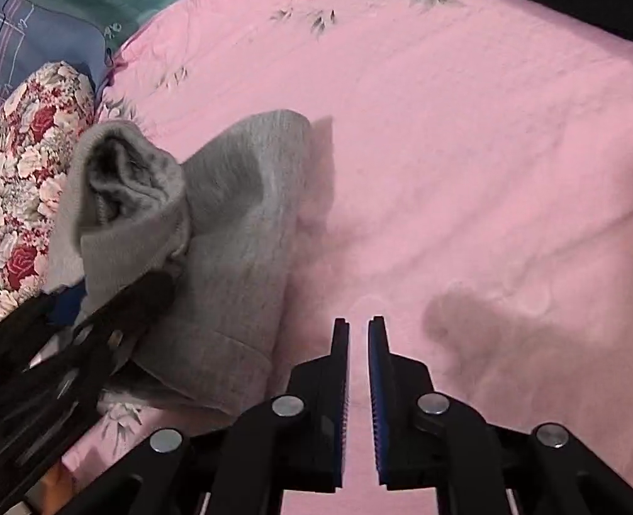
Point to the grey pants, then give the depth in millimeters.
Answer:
[229, 250], 185 millimeters

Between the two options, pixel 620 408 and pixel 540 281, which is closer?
pixel 620 408

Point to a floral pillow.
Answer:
(15, 186)

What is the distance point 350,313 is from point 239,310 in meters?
0.051

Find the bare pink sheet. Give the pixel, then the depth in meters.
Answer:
[550, 198], 0.139 meters

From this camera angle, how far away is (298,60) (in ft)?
0.968

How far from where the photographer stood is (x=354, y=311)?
7.01 inches

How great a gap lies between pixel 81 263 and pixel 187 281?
0.057 m

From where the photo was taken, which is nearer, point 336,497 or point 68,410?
point 68,410

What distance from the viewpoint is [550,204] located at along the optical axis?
138mm

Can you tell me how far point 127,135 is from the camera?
16.7 cm

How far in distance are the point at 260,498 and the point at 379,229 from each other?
0.490 feet

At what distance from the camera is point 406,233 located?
0.582 feet

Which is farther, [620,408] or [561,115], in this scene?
[561,115]

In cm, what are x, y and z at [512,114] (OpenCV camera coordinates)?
(9.5, -7.0, 16.4)

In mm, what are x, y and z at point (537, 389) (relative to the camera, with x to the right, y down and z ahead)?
(76, 48, 114)

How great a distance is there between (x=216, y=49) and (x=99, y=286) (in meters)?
0.355

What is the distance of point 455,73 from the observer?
0.195m

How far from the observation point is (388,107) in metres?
0.216

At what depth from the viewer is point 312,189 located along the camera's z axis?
0.743 feet
